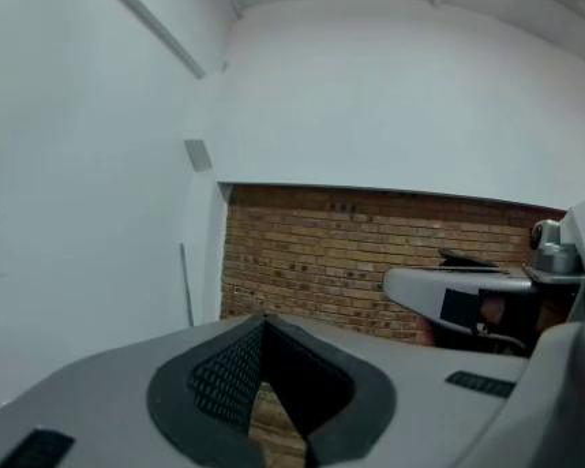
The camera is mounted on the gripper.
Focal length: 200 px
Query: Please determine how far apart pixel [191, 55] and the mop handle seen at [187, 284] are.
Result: Looks like 4.7ft.
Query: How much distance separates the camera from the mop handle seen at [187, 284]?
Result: The depth is 4.0ft.
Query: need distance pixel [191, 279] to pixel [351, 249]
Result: Somewhere around 3.4ft.
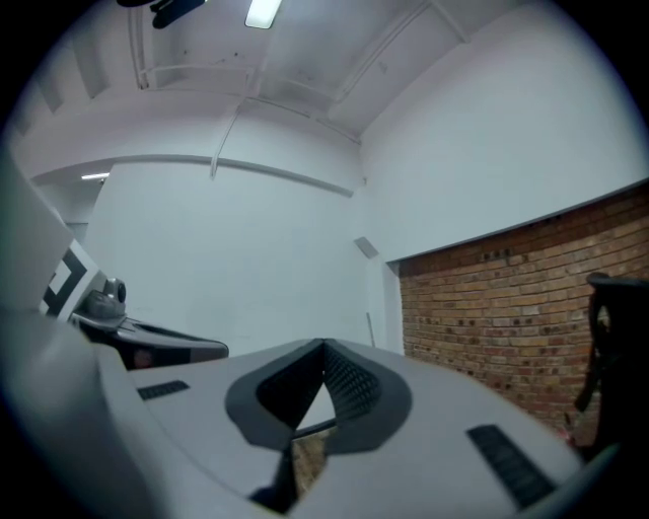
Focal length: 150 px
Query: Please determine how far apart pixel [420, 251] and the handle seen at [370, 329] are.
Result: Looks like 2.5ft.
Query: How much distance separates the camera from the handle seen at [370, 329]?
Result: The depth is 4.0ft.
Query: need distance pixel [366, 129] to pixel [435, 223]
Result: Somewhere around 5.1ft.
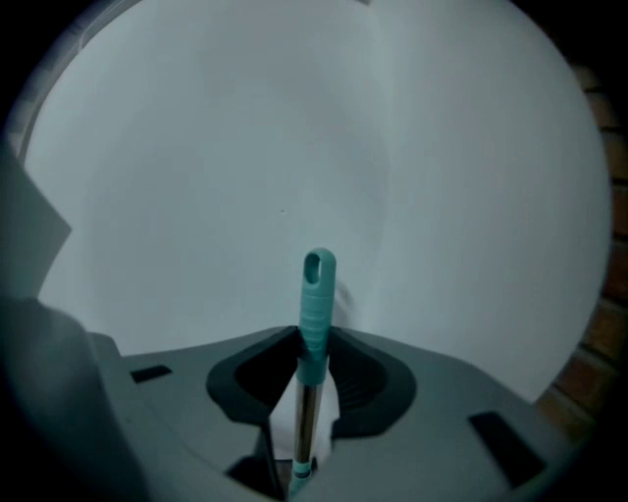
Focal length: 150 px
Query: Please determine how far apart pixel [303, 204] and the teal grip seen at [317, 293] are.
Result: Looks like 0.2ft.
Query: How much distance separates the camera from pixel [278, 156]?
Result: The depth is 0.3ft.
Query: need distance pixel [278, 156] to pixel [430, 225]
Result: Somewhere around 0.4ft.
